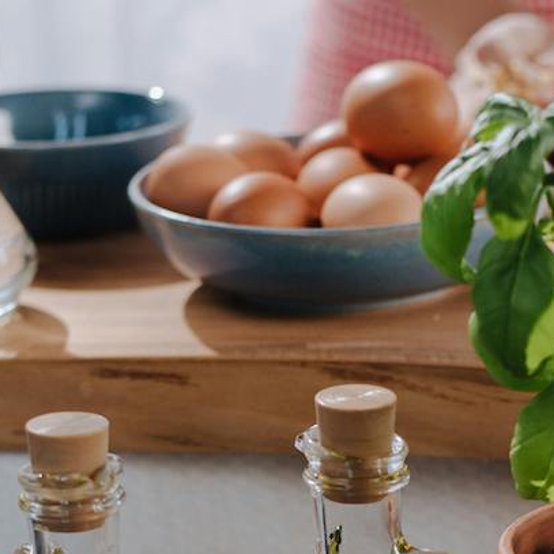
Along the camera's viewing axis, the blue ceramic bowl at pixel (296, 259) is 1.3 meters out.
